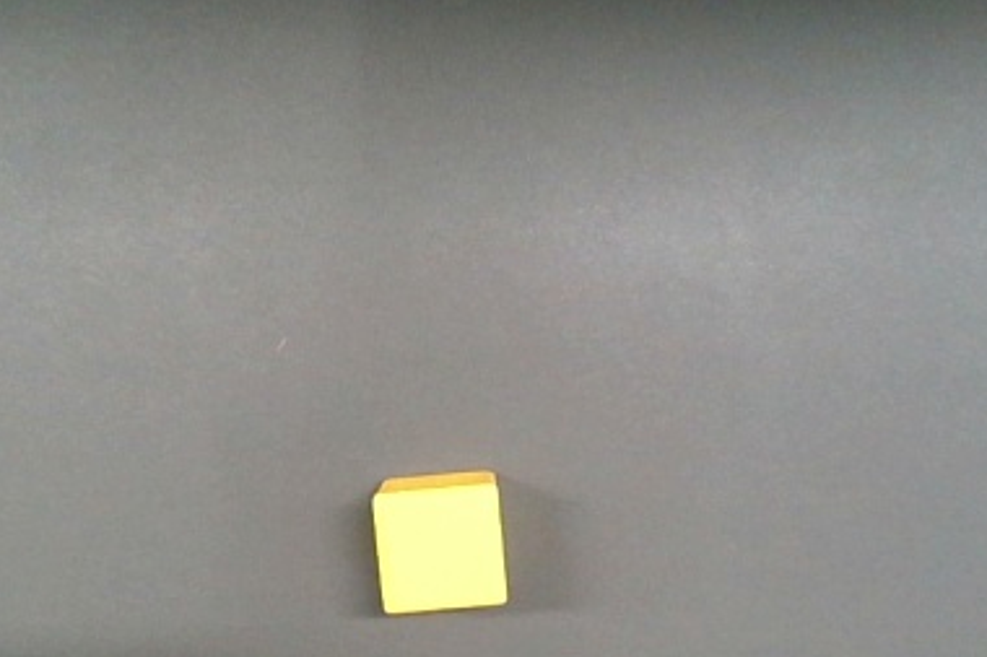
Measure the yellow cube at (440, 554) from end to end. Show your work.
Actual span ≈ 5.4 cm
Endpoints: (433, 477), (445, 609)
Apparent span = √((445 − 433)² + (609 − 477)²) = 133 px
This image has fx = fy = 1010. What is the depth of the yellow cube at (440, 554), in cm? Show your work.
Distance from the camera = focal length × actual span ÷ apparent span = 1010 × 5.4 ÷ 133 = 41.0 cm
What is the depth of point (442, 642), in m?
0.460
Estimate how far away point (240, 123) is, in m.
0.439
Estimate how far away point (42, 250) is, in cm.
44.5
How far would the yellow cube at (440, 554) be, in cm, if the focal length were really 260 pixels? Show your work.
Distance from the camera = focal length × actual span ÷ apparent span = 260 × 5.4 ÷ 133 = 10.6 cm
